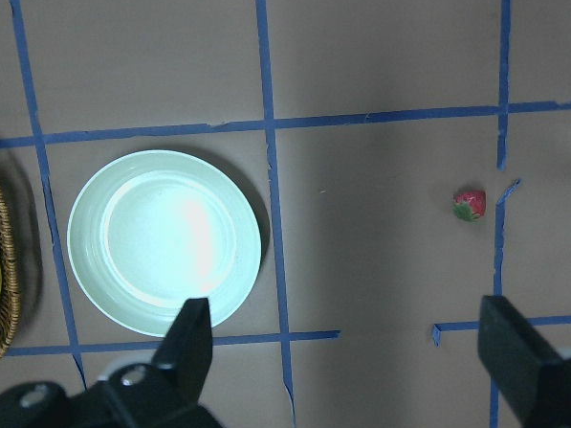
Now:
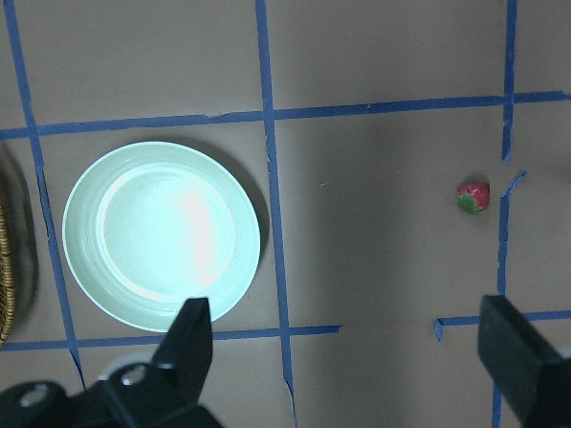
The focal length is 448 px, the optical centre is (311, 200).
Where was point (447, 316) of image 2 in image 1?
[444, 321]
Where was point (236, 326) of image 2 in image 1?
[237, 331]
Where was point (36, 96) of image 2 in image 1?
[43, 105]
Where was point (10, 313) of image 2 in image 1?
[14, 318]
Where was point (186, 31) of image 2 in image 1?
[190, 42]
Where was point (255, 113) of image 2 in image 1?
[257, 122]
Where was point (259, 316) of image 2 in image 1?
[260, 321]
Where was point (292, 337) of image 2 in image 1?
[292, 342]
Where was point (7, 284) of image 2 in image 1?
[12, 290]
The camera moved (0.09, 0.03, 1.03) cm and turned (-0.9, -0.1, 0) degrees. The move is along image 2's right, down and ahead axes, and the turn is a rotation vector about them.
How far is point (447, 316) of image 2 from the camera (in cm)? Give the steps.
In image 1: (444, 321)
Lens distortion: small
Corrected for the turn = (444, 321) rotated by (0.9, 0.1, 0) degrees = (444, 314)
Disparity in x = 444 - 447 = -3 px, too small to triangulate
Depth by eye ≈ 49.6 cm
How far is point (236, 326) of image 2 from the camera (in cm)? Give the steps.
In image 1: (237, 331)
Lens distortion: small
Corrected for the turn = (237, 331) rotated by (0.9, 0.1, 0) degrees = (238, 323)
Disparity in y = 323 - 326 = -3 px, too small to triangulate
Depth by eye ≈ 49.7 cm
